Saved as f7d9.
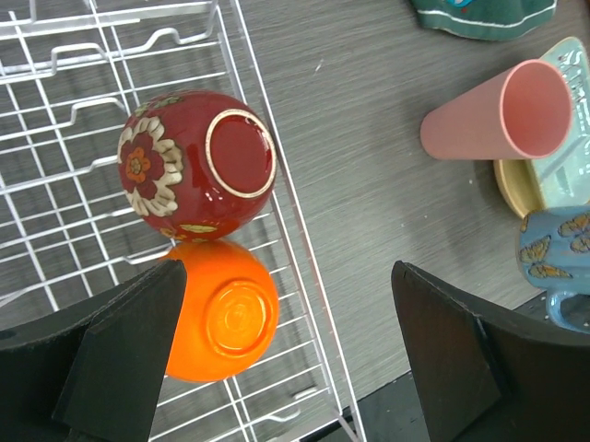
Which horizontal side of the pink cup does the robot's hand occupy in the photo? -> left
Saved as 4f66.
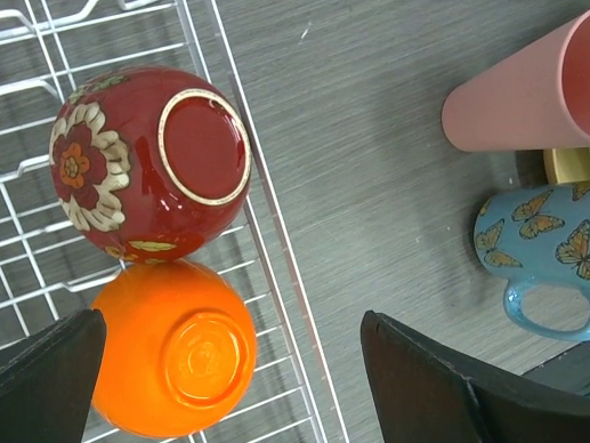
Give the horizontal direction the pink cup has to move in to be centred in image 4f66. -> left
